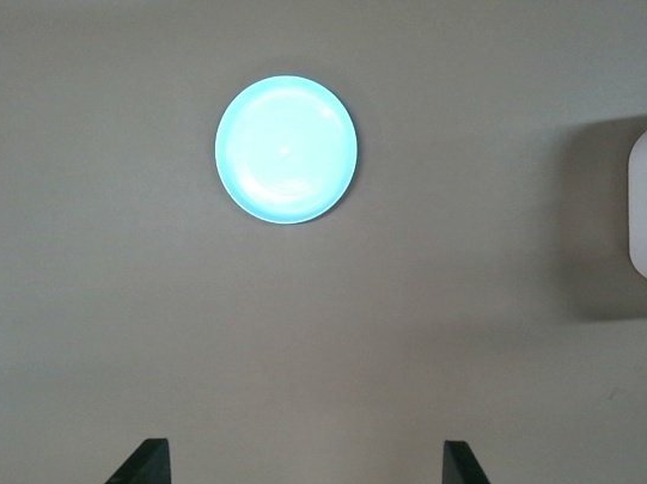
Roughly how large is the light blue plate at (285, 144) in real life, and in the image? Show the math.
Real size ≈ 18.4 cm
Edges: (286, 77), (286, 222)
Apparent size = 222 - 77 = 145 px
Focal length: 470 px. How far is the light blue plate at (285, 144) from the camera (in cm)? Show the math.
Distance from the camera = focal length · real size / apparent size = 470 · 18.4 / 145 = 59.6 cm
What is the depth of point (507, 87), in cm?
58.0
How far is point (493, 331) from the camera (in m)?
0.629
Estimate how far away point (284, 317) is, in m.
0.648
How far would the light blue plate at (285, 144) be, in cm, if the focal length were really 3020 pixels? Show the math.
Distance from the camera = focal length · real size / apparent size = 3020 · 18.4 / 145 = 383.2 cm
